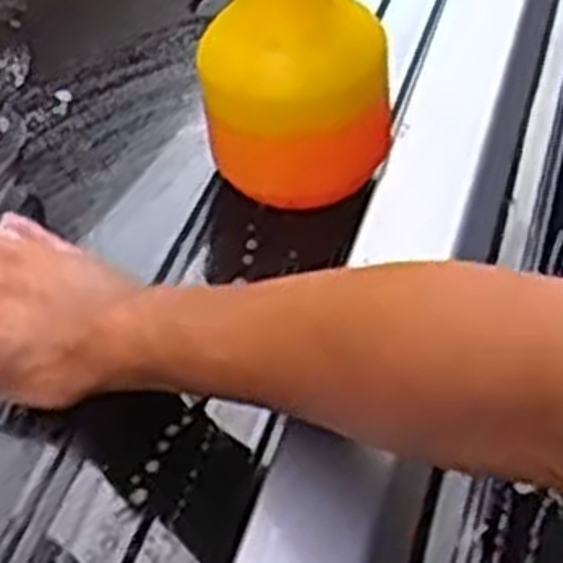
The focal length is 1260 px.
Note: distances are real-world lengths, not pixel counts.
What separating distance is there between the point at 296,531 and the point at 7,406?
0.188 metres

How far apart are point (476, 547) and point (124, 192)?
0.308 m

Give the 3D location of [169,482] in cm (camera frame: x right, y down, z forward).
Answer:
(-5.4, 9.6, 61.0)

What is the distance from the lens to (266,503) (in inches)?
20.55

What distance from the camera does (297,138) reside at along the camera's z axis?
2.246ft

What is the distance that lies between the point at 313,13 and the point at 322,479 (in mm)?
254

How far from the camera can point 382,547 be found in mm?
526

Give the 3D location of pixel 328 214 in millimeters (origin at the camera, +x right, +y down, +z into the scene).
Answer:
(26, -38, 714)

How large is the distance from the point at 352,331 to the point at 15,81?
1.507 ft

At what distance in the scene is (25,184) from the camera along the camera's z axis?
29.58 inches

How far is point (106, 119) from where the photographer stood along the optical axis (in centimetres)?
80.0

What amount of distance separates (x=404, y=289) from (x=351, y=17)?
27.4 centimetres

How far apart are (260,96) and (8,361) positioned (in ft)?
0.639

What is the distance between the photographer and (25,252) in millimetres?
641

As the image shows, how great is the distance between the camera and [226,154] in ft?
2.310

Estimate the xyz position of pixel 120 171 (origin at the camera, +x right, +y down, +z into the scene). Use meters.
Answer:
(-0.098, -0.068, 0.765)

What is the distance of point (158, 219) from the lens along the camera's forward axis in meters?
0.736

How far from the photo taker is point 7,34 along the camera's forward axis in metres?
0.875
